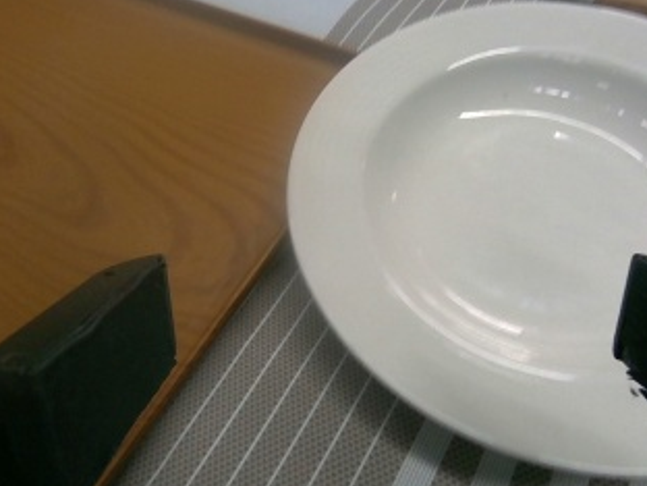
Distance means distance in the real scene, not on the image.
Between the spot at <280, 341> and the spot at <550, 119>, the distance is 0.16 metres.
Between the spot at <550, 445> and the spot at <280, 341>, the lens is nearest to the spot at <550, 445>.
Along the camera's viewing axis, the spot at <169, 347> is 0.09 metres out.
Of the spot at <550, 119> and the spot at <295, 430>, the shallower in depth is the spot at <295, 430>.
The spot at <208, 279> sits 0.20 metres from the camera.
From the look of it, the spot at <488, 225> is 0.19 metres from the camera.
